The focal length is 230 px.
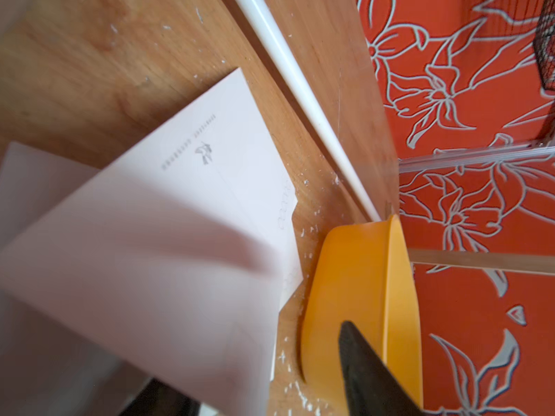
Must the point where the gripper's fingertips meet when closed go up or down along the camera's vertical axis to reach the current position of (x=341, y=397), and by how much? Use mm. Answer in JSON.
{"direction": "down", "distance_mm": 68}

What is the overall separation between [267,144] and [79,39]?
0.105 m

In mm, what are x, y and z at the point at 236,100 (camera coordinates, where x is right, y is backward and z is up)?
(-24, -137, 60)

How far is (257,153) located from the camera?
0.152 meters

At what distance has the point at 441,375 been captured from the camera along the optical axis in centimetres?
63.7

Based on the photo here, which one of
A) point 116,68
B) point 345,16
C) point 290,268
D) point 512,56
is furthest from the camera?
point 512,56

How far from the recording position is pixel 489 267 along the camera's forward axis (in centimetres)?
42.3

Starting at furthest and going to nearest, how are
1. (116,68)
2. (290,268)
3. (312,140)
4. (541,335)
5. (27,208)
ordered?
(541,335) > (312,140) > (290,268) > (116,68) > (27,208)

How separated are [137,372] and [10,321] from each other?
0.140ft

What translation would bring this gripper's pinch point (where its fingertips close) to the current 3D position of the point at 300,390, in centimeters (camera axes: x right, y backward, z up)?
(1.8, -8.5, -8.3)

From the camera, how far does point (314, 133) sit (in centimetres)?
23.2

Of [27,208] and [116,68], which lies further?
[116,68]

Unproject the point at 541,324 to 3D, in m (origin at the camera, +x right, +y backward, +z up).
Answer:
(0.634, -0.575, -0.262)

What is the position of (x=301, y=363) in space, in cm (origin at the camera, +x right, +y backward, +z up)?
(1.8, -17.7, -10.8)

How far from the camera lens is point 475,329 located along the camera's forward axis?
0.634 m

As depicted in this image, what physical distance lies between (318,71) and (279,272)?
0.210m

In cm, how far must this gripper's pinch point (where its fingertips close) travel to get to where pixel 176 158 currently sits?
8.1

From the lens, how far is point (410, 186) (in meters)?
0.848

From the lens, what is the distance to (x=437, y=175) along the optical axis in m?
0.816

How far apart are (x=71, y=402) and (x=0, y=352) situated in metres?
0.025

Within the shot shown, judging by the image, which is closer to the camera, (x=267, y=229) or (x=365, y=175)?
(x=267, y=229)

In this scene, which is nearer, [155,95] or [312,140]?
[155,95]

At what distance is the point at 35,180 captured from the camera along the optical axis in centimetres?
6.7

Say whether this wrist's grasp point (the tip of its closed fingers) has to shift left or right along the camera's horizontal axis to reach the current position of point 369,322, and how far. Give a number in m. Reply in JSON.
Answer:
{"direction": "right", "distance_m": 0.061}

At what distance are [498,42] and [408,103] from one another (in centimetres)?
19.6

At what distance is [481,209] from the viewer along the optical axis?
2.355ft

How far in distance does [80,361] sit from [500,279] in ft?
2.899
